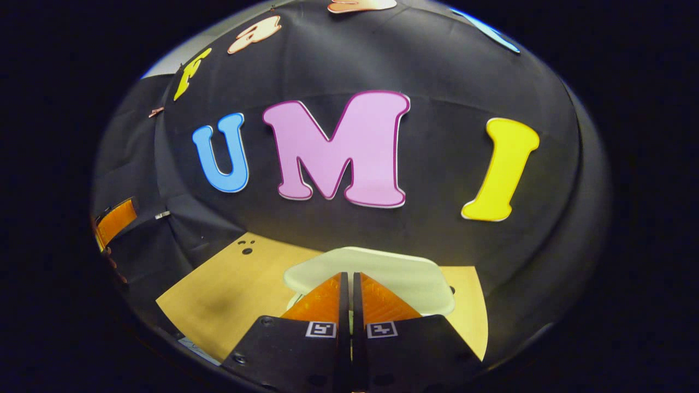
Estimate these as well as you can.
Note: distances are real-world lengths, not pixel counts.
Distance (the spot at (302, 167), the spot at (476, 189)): 42 centimeters
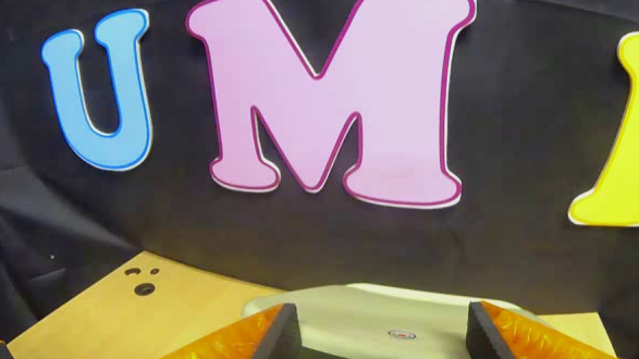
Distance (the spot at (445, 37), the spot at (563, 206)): 27 centimeters
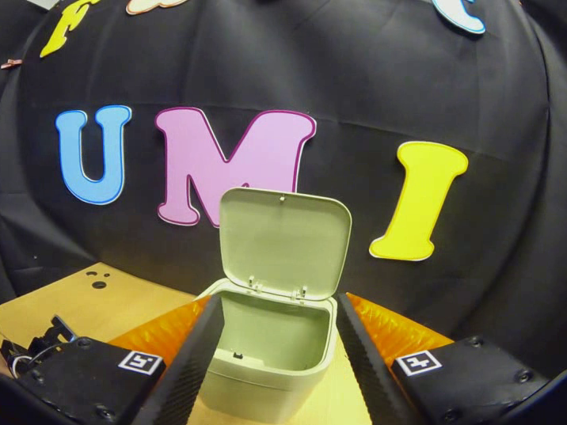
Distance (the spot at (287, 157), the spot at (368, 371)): 43 centimeters
